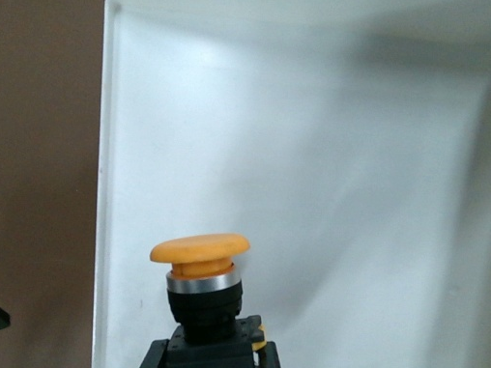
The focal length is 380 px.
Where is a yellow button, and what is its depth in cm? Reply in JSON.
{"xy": [198, 256], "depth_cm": 13.6}
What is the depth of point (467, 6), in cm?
18.4
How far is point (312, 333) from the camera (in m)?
0.232
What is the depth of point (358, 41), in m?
0.205
